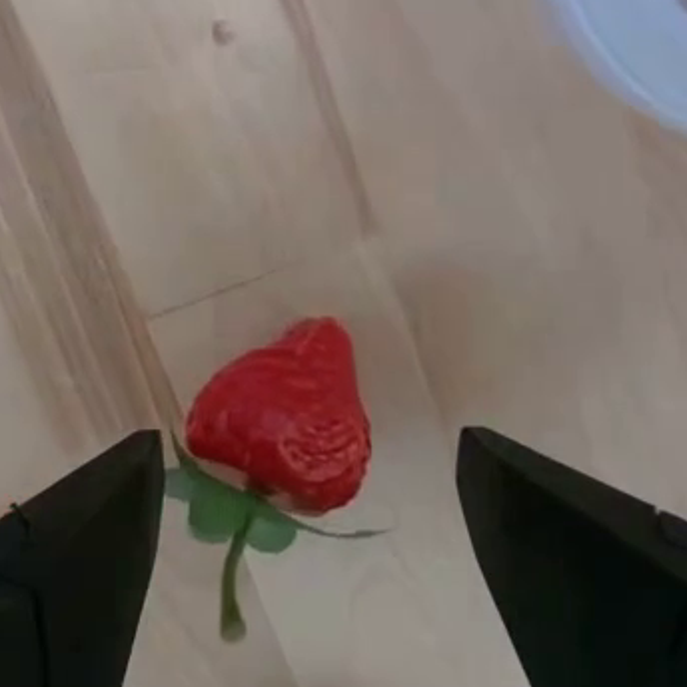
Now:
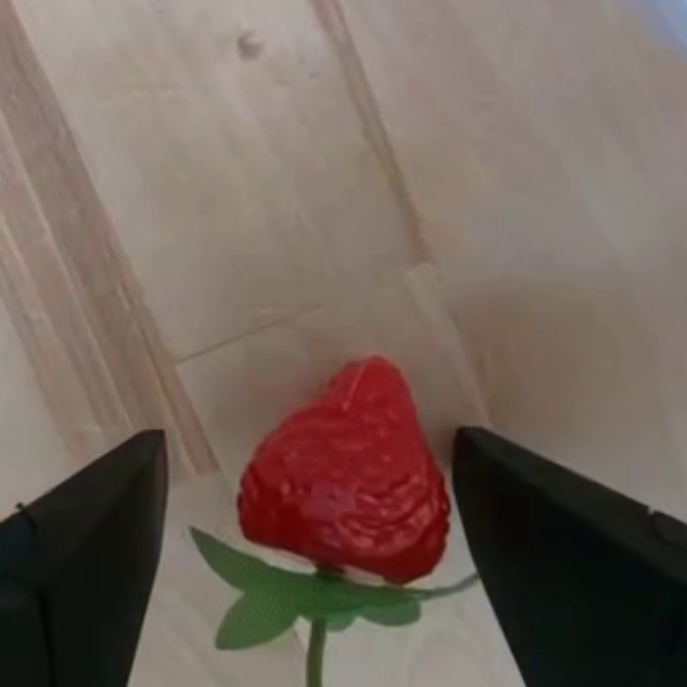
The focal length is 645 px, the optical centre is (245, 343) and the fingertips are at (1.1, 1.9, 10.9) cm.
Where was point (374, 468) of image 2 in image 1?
[317, 405]
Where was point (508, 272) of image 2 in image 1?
[443, 248]
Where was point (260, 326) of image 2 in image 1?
[223, 288]
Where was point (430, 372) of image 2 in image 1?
[374, 334]
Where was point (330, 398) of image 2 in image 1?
[284, 343]
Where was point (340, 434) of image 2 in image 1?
[291, 373]
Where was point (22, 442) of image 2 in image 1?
out of view
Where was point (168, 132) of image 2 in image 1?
[147, 107]
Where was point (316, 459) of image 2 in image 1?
[267, 390]
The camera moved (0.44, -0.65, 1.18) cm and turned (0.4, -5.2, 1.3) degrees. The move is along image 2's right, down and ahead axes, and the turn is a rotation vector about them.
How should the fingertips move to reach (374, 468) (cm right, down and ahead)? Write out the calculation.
Same point in image 1: (317, 405)
Lens distortion: small
Corrected for the turn = (317, 405) rotated by (-0.4, 5.2, -1.3) degrees = (379, 408)
Parallax in y = 408 - 468 = -60 px
Pixels from centre = 408 - 343 = 65 px
Depth = (focal length × move down - pixels from centre × move ahead) / parallax = (645 × (-0.65) - 65 × 1.18) / (-60) = (-419.25 - 76.7) / (-60) = -495.95 / (-60) = 8.3 cm
Right of the camera = (x - centre x) × depth / focal length = (374 - 245) × 8.3 / 645 = 1.7 cm
Down from the camera = (y - centre y) × depth / focal length = (468 - 343) × 8.3 / 645 = 1.6 cm
From the fingertips = (right, down, depth) - fingertips = (1.7, 1.6, 8.3) - (1.1, 1.9, 10.9) = (0.6, -0.3, -2.6) cm
Between the fingers? maybe
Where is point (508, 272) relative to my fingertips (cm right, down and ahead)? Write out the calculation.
Same point in image 1: (443, 248)
Lens distortion: small
Corrected for the turn = (443, 248) rotated by (-0.4, 5.2, -1.3) degrees = (507, 244)
Parallax in y = 244 - 272 = -28 px
Pixels from centre = 244 - 343 = -99 px
Depth = (focal length × move down - pixels from centre × move ahead) / parallax = (645 × (-0.65) - (-99) × 1.18) / (-28) = (-419.25 - (-116.82)) / (-28) = -302.43 / (-28) = 10.8 cm
Right of the camera = (x - centre x) × depth / focal length = (508 - 245) × 10.8 / 645 = 4.4 cm
Down from the camera = (y - centre y) × depth / focal length = (272 - 343) × 10.8 / 645 = -1.2 cm
From the fingertips = (right, down, depth) - fingertips = (4.4, -1.2, 10.8) - (1.1, 1.9, 10.9) = (3.3, -3.1, -0.1) cm
Between the fingers? no
